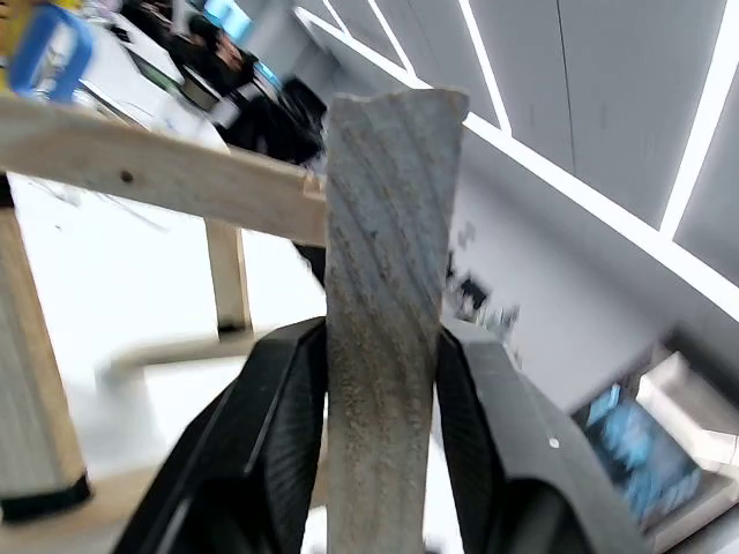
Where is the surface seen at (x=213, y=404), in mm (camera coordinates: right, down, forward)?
(-29, 18, 61)

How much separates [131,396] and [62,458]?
0.538ft

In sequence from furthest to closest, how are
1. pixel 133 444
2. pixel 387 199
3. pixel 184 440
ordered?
pixel 133 444
pixel 387 199
pixel 184 440

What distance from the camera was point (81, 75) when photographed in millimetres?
324

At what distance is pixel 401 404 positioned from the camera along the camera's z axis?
87 millimetres

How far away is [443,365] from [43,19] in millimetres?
460

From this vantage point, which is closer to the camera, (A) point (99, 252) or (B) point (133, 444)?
(B) point (133, 444)

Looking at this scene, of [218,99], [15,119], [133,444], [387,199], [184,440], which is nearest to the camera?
[184,440]

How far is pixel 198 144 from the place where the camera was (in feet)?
0.464

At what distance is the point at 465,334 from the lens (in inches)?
3.14

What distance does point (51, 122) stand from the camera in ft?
0.417

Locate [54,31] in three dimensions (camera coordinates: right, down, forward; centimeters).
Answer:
(-28.8, -24.1, 30.2)

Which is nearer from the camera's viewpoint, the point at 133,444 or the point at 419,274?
the point at 419,274

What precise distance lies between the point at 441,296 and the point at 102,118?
0.478ft

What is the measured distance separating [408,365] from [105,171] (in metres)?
0.141

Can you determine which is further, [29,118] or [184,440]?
[29,118]

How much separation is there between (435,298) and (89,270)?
0.411m

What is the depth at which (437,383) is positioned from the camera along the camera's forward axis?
0.283 ft

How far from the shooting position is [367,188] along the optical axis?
0.081 m

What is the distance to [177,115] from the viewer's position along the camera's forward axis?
1.818 ft

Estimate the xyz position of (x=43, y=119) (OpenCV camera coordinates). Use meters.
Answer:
(-0.122, -0.067, 0.126)

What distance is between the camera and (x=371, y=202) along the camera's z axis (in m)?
0.081
